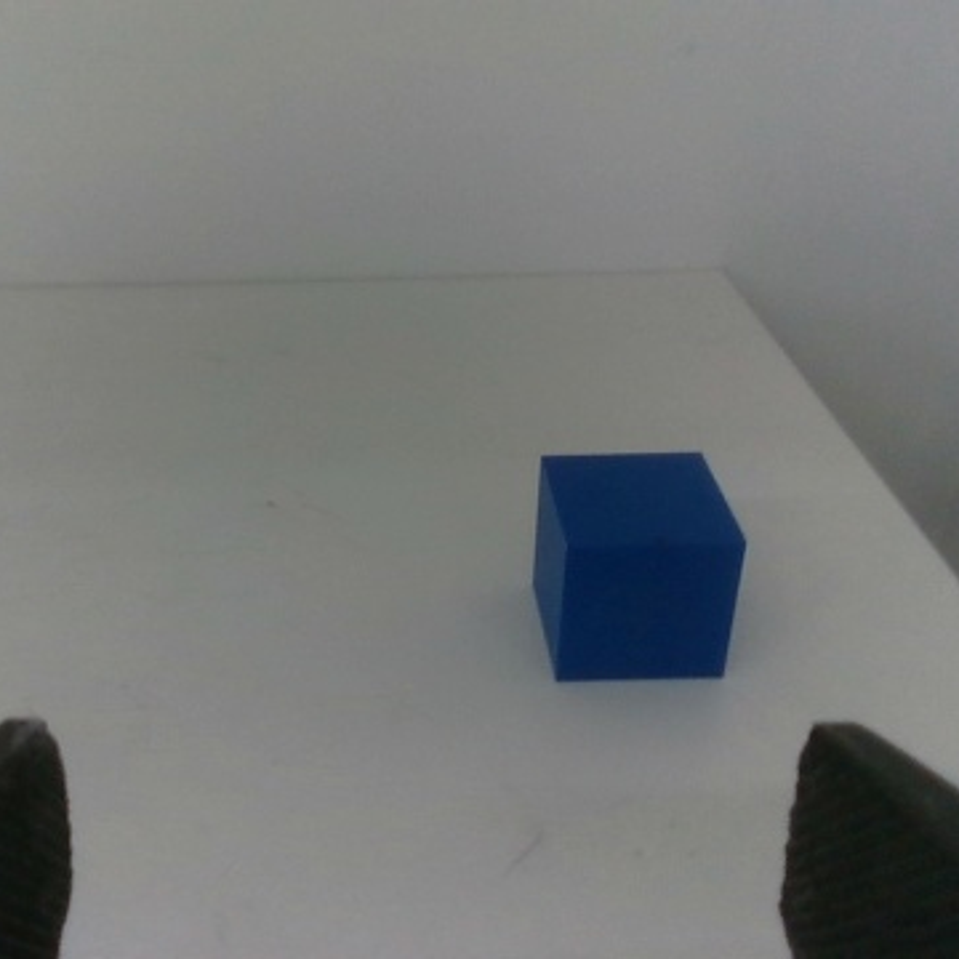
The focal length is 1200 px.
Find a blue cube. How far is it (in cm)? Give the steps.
Location: (640, 536)
Edge pixels: (636, 454), (642, 677)
Size in the image = sqrt((642 - 636)^2 + (677 - 454)^2) = 223 px
Physical size: about 6.9 cm
Distance from the camera = focal length * physical size / size in the image = 1200 * 6.9 / 223 = 37.1 cm
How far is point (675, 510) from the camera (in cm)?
35.4
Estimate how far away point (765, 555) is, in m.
0.42
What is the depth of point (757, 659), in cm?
37.4
